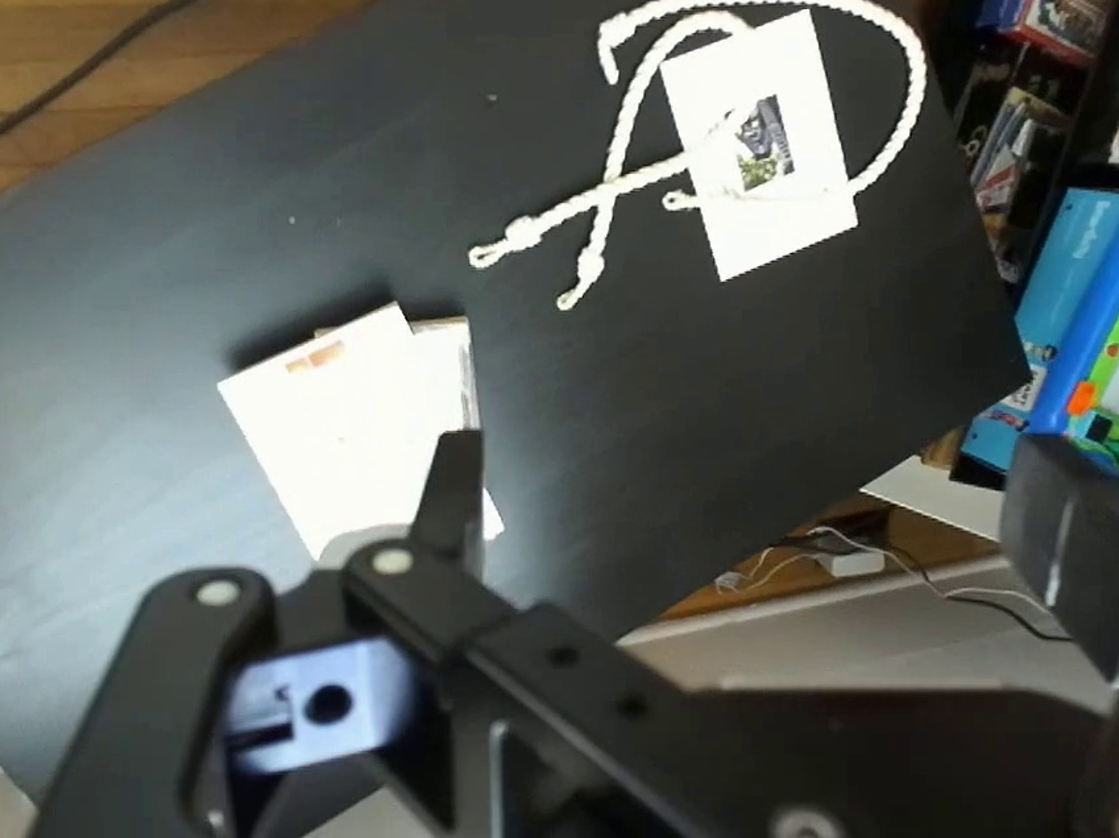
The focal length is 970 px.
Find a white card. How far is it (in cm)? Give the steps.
Location: (778, 167)
Endpoints: (733, 36), (794, 251)
Apparent size = √((794 - 733)² + (251 - 36)²) = 223 px
True size ≈ 17.8 cm
Depth = focal length × true size / apparent size = 970 × 17.8 / 223 = 77.4 cm
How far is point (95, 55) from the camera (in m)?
1.02
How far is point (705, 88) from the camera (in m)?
0.74
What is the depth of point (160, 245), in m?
0.66
